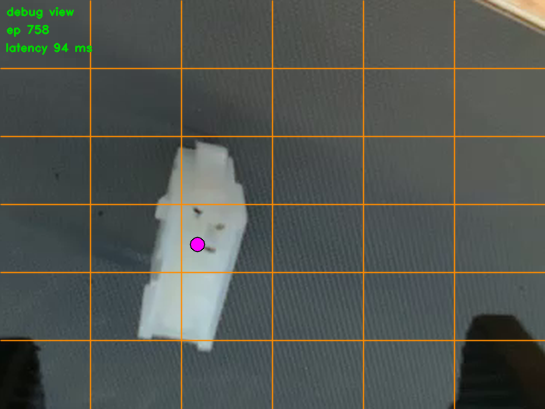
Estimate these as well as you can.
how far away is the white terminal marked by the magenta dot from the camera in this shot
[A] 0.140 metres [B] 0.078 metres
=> [A]
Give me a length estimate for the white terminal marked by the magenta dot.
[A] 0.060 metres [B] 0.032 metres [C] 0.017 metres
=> [B]
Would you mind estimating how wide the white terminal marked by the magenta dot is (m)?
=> 0.013 metres
